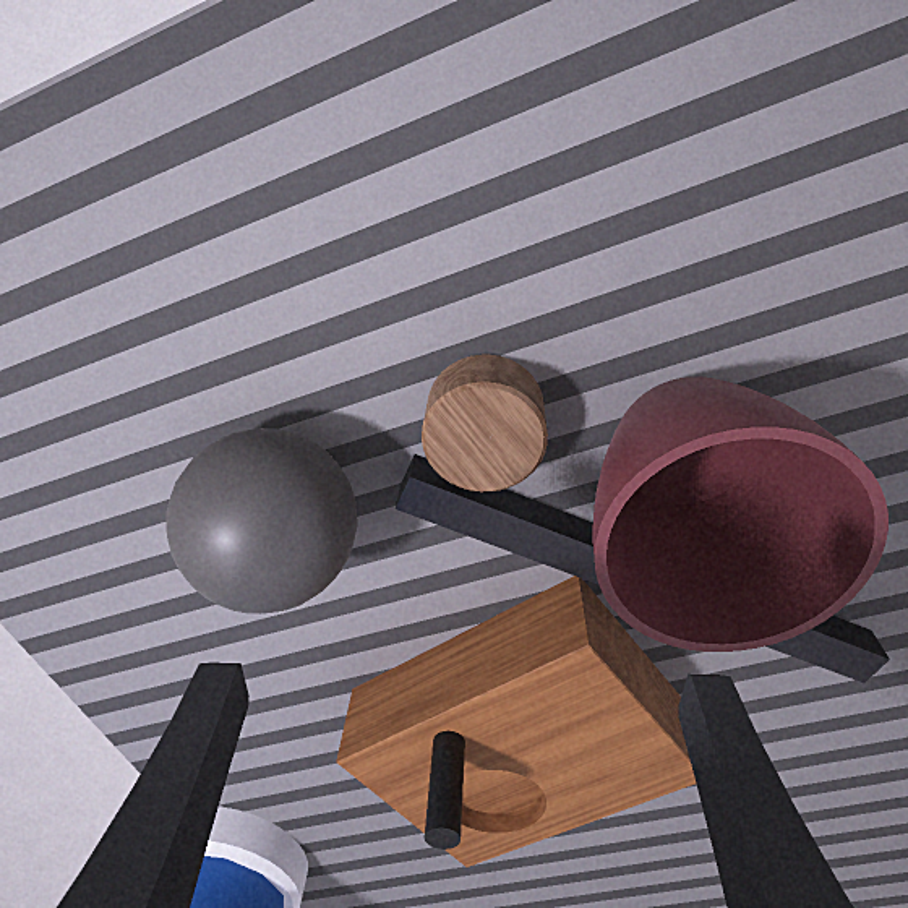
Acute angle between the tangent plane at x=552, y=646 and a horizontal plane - 90°
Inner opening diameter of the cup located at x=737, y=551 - 7 centimetres
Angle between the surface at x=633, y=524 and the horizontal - 74°
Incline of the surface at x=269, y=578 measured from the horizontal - 21°
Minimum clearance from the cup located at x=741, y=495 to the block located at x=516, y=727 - 3 centimetres
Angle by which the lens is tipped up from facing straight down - 31°
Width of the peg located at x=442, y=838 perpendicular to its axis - 1 centimetre
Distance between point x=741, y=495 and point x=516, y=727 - 11 centimetres
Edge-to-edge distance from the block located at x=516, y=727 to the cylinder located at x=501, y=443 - 6 centimetres
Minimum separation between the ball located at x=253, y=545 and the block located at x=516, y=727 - 7 centimetres
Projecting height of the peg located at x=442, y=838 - 4 centimetres
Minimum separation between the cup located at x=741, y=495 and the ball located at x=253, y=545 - 7 centimetres
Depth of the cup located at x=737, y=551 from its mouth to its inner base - 5 centimetres
